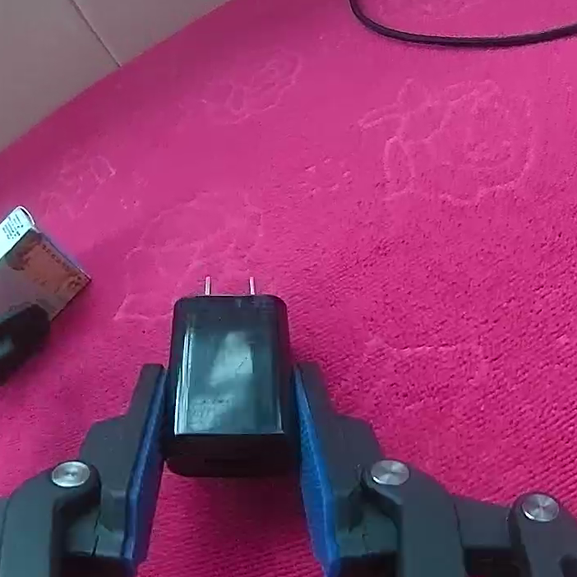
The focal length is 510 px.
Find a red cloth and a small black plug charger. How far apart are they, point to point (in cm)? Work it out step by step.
Red cloth: at (565, 265), depth ≈ 11.1 cm
Small black plug charger: at (230, 372), depth ≈ 11.3 cm
Difference across the image ≈ 9.1 cm
Depth difference = 11.3 - 11.1 = 0.2 cm
Straight-line distance = √(difference across the image² + depth difference²) = √(9.1² + 0.2²) = 9.1 cm
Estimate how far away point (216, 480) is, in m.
0.124
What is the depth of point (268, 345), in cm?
11.9
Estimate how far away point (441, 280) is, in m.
0.129
